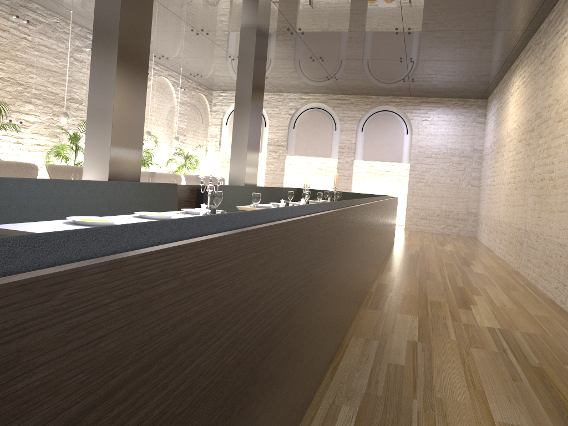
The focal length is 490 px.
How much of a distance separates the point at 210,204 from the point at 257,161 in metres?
3.22

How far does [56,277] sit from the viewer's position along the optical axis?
645mm

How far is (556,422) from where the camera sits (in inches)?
99.3

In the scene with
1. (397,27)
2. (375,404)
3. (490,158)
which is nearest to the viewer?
(375,404)

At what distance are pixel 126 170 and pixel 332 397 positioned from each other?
363 cm

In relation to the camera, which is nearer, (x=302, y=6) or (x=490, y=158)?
(x=302, y=6)

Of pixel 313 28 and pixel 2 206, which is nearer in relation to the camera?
pixel 2 206

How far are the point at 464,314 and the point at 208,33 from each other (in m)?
7.19

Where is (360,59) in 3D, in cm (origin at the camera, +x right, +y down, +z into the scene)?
(164, -285, 1051)

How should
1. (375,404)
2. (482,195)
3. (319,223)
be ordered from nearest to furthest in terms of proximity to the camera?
(319,223) < (375,404) < (482,195)

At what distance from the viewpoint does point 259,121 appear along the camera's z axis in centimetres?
949

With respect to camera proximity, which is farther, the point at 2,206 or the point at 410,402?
the point at 2,206

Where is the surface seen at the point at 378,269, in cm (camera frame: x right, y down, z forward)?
(123, 101, 643)

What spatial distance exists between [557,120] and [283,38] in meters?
5.18

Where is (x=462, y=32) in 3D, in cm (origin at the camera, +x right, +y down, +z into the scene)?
(301, -269, 826)

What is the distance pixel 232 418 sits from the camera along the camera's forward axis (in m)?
1.36

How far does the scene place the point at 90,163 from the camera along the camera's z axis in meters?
5.11

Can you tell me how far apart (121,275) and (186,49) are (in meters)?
10.8

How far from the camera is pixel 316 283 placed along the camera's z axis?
2.39m

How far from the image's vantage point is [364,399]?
262 cm

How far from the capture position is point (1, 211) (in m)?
3.23

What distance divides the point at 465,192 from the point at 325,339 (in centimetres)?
1212

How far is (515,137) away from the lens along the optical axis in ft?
29.5
